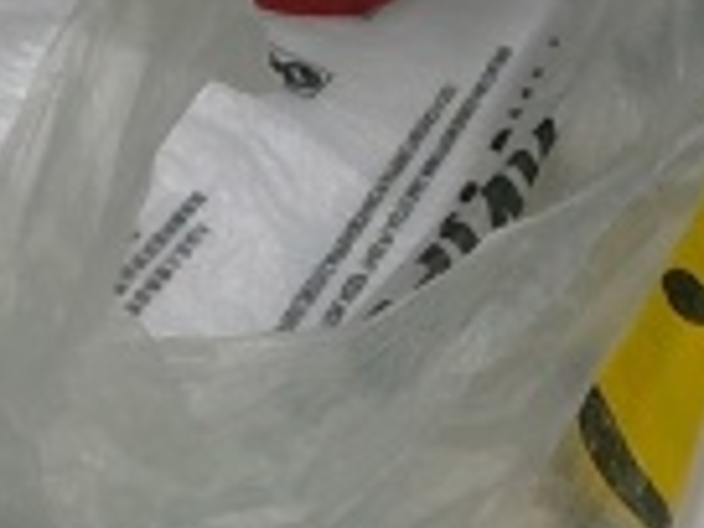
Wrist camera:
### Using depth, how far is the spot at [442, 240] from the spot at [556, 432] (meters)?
0.055

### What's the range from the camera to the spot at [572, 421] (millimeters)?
189

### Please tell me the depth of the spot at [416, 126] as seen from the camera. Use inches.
10.7

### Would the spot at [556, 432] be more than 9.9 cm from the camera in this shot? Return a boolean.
True

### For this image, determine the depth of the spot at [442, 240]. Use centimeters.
22.9

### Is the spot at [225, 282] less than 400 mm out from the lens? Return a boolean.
True

